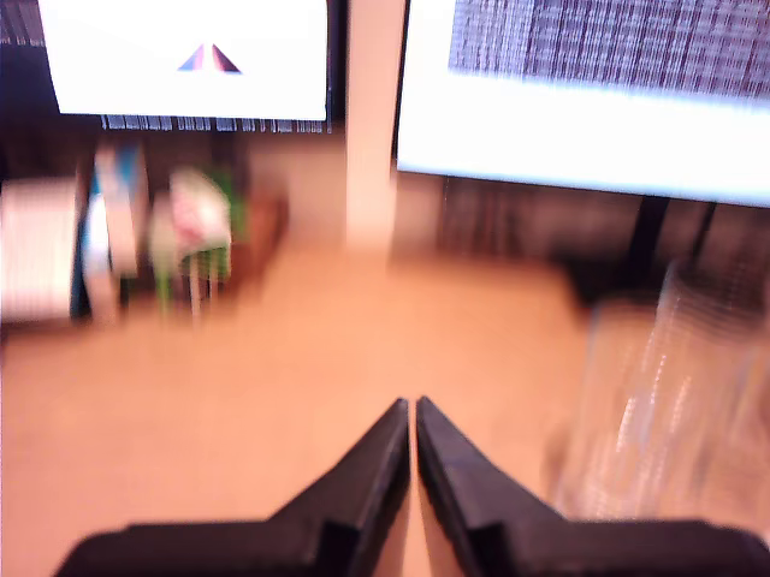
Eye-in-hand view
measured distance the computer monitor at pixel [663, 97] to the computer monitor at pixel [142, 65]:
0.41 metres
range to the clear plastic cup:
0.39 metres
